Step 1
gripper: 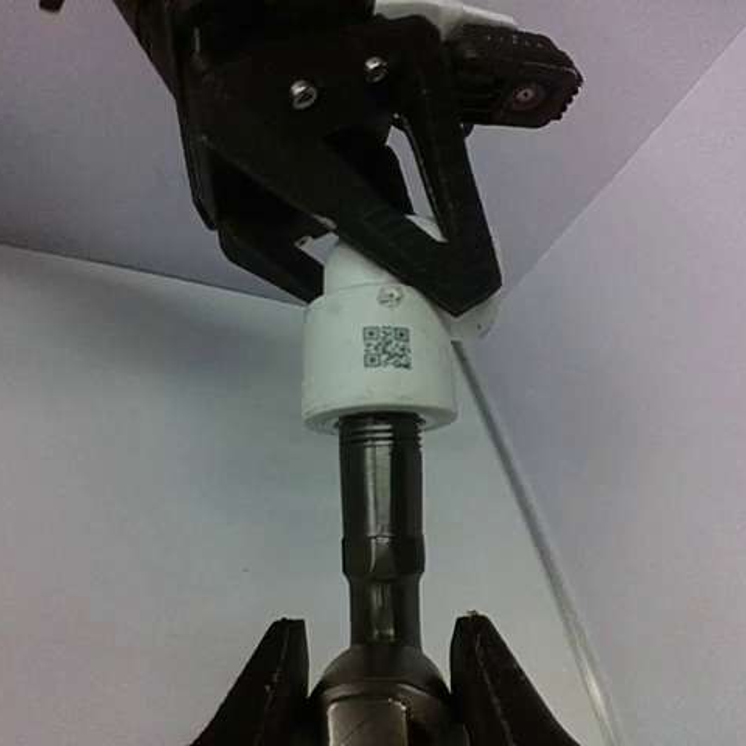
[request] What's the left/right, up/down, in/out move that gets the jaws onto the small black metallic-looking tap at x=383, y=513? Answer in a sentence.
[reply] It needs 0.001 metres to the left, 0.020 metres up and 0.016 metres forward.
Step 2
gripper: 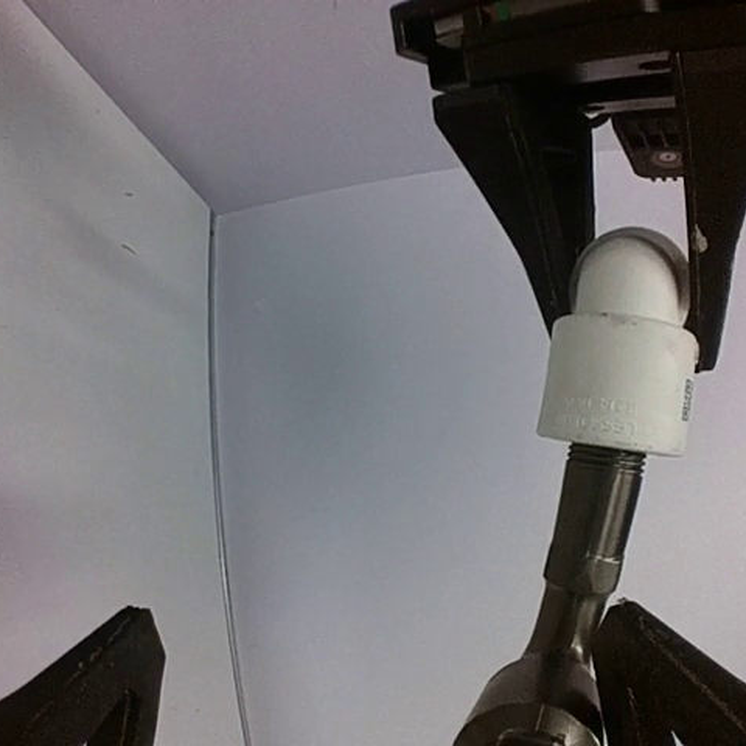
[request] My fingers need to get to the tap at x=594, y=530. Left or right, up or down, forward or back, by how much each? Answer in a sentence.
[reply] It needs 0.046 metres to the right, 0.008 metres up and 0.020 metres forward.
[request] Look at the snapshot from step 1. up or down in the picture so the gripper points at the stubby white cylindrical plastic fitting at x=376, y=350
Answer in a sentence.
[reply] The answer is up.
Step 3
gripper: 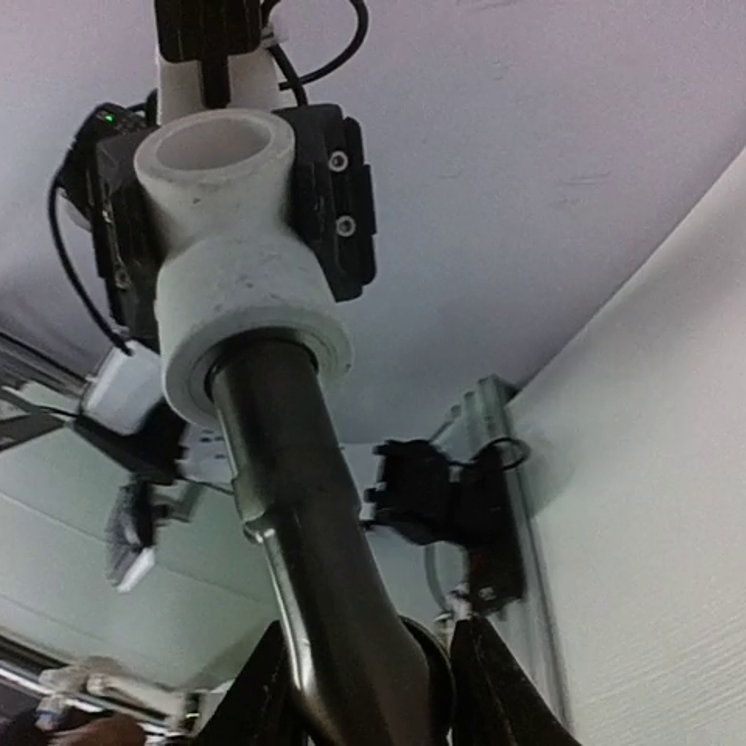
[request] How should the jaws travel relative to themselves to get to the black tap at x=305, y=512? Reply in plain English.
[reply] Approximately 0.013 metres to the left, 0.033 metres up and 0.000 metres forward.
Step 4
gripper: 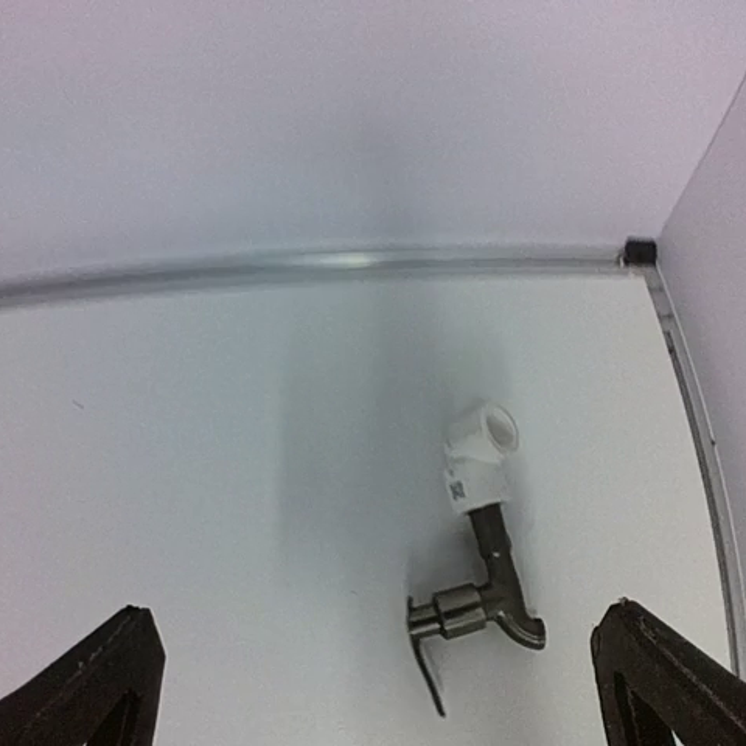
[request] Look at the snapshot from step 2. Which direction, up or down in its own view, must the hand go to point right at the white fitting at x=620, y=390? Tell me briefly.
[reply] Up, in its own frame.
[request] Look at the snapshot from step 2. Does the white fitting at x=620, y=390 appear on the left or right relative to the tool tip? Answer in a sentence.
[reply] The answer is right.
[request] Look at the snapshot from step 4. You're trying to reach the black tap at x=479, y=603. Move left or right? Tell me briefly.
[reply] Right, that's it.
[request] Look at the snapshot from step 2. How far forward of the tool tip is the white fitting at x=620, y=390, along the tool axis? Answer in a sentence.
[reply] I'd say 0.032 metres.
